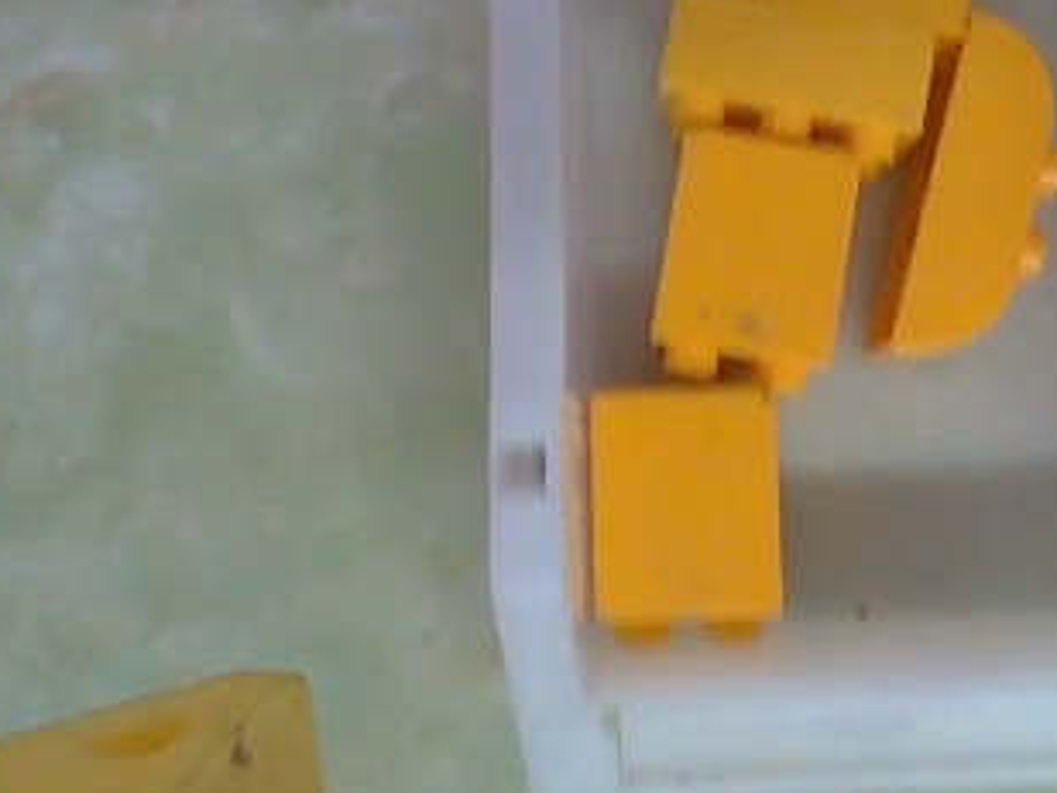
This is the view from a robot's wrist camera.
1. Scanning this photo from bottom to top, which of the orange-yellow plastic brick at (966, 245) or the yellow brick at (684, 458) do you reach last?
the orange-yellow plastic brick
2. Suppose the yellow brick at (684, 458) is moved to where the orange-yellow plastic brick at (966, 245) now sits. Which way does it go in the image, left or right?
right
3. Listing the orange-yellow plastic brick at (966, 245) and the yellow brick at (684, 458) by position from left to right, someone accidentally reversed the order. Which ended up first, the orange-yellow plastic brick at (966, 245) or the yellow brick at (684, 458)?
the orange-yellow plastic brick
